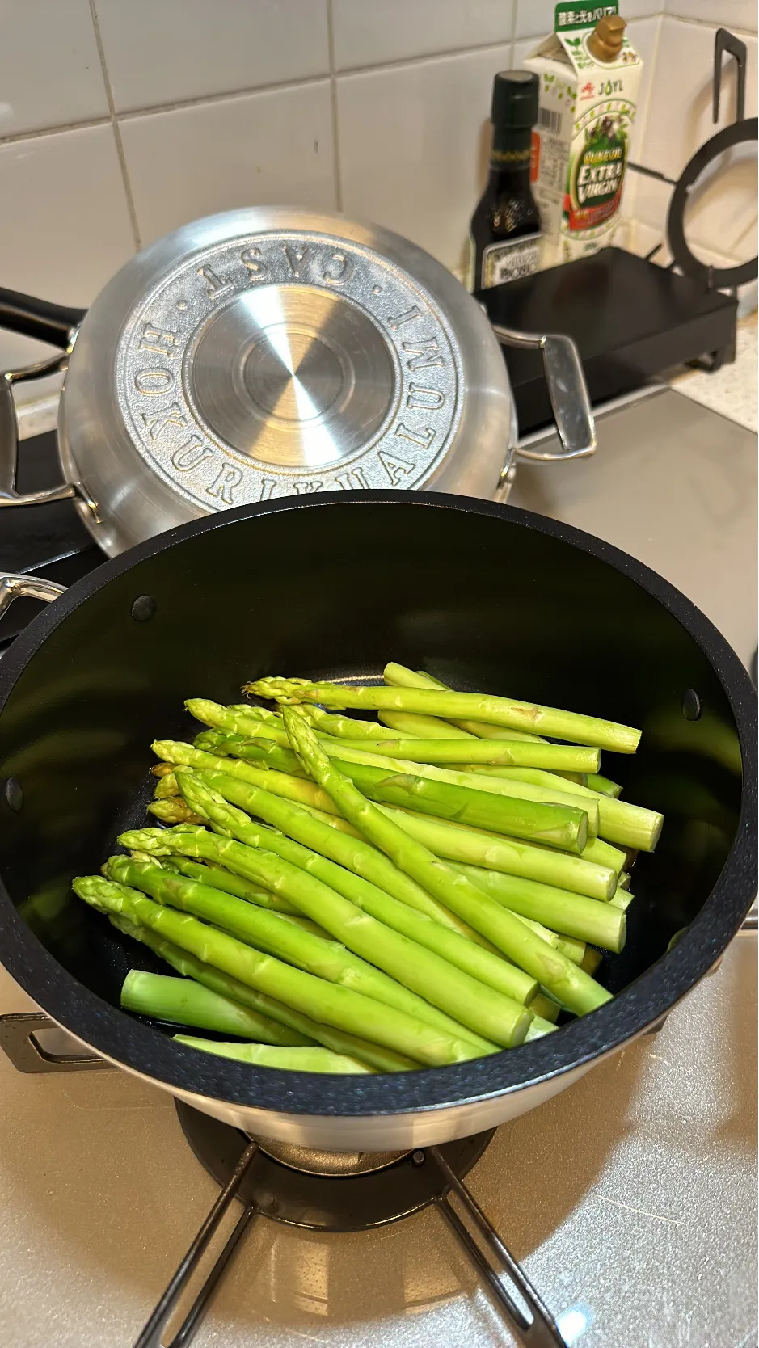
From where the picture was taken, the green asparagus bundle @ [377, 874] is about 46.7 cm away.
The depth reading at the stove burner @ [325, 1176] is 47.0 cm.
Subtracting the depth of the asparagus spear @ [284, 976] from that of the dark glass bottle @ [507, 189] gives 39.6 cm.
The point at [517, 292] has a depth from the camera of 83.0 cm.
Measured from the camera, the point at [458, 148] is 82.7 cm away.
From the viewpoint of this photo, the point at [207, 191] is 74.2 cm away.
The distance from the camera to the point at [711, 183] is 87.9 cm.
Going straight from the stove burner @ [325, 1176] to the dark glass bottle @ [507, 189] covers 66.4 cm.
